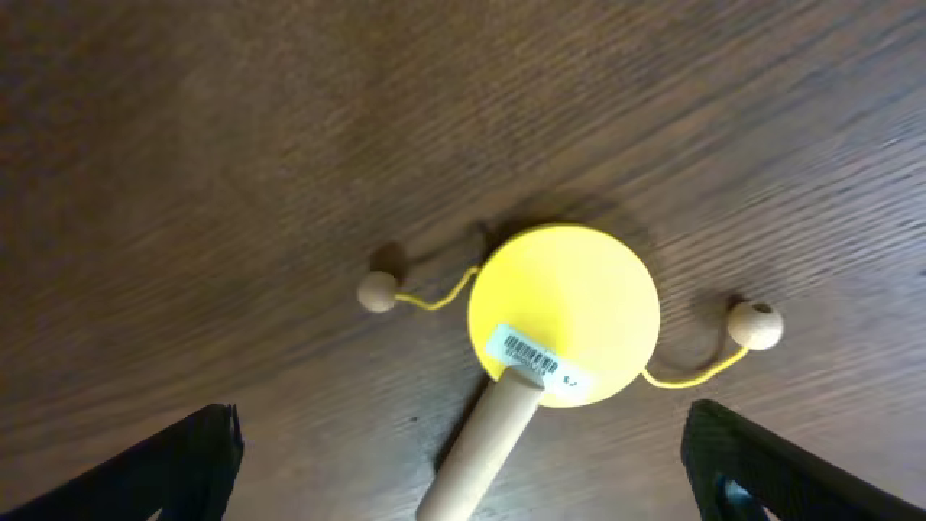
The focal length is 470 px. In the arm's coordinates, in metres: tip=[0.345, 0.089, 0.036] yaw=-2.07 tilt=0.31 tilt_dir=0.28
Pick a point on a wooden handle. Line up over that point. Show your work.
Wooden handle: at (485, 449)
Where the gripper would land: (488, 358)
Gap right in the image ≈ 0.000 m
Gap up in the image ≈ -0.026 m
Image right, in the arm's axes = (cos(yaw), sin(yaw)) = (cos(-2.07), sin(-2.07)) = (-0.479, -0.878)
Image up, in the arm's axes = (-sin(yaw), cos(yaw)) = (0.878, -0.479)
Move = gap right · image right + gap up · image up = 0.000 · (-0.479, -0.878) + (-0.026) · (0.878, -0.479) = (-0.023, 0.012) m
Goal = tip + move = (0.345, 0.089) + (-0.023, 0.012) = (0.322, 0.101) m
Length of the move = √((-0.023)² + 0.012²) = 0.026 m
Lined up before moving (within 0.02 m)? 0.026 ≥ 0.02, so no
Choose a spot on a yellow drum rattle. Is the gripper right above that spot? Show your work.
Yellow drum rattle: at (565, 332)
Where the gripper would land: (488, 358)
Gap right in the image ≈ 0.019 m
Gap up in the image ≈ 0.009 m
Image right, in the arm's axes = (cos(yaw), sin(yaw)) = (cos(-2.07), sin(-2.07)) = (-0.479, -0.878)
Image up, in the arm's axes = (-sin(yaw), cos(yaw)) = (0.878, -0.479)
Move = gap right · image right + gap up · image up = 0.019 · (-0.479, -0.878) + 0.009 · (0.878, -0.479) = (-0.001, -0.021) m
Goal = tip + move = (0.345, 0.089) + (-0.001, -0.021) = (0.344, 0.068) m
Length of the move = √((-0.001)² + (-0.021)²) = 0.021 m
Lined up (within 0.02 m)? 0.021 ≥ 0.02, so no
